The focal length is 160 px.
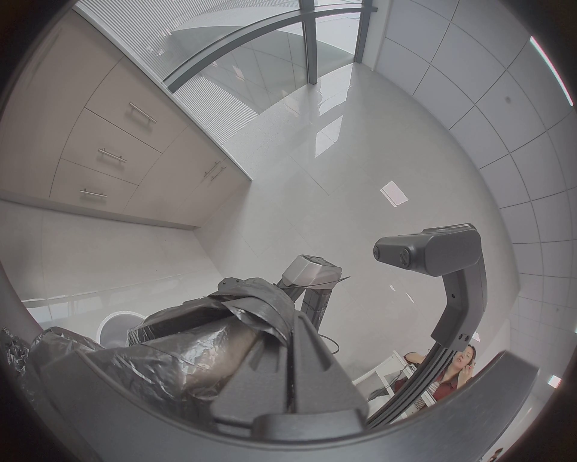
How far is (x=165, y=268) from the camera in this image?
2.751ft

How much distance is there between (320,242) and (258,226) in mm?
540

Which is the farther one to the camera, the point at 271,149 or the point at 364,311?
the point at 271,149

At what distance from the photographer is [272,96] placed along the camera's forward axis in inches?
50.96

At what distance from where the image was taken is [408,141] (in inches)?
45.87

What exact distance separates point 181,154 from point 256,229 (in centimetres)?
81.1

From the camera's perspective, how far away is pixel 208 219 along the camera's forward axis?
1.395 metres

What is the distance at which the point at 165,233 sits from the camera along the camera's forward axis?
1.046 m

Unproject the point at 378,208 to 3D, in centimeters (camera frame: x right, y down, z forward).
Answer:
(76.0, -19.6, 118.7)

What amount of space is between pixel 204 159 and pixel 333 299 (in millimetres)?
1383

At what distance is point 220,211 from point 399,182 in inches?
65.13

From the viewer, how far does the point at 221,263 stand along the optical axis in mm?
1357

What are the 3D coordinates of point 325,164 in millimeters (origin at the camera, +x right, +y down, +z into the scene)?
(329, -588, 1276)

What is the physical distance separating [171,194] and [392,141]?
1.888 meters

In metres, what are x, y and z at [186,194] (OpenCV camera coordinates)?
(-0.703, -0.257, 0.942)

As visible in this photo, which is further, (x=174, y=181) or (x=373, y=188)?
(x=373, y=188)

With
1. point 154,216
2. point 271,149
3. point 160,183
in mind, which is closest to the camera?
point 160,183

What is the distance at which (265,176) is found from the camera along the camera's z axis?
134.6 cm

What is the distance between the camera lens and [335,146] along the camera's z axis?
127.3 cm

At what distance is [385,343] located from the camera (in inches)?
43.23

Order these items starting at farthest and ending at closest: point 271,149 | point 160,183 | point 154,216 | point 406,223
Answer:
point 271,149 → point 406,223 → point 154,216 → point 160,183

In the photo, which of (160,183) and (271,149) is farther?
(271,149)

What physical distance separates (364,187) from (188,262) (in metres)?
1.564
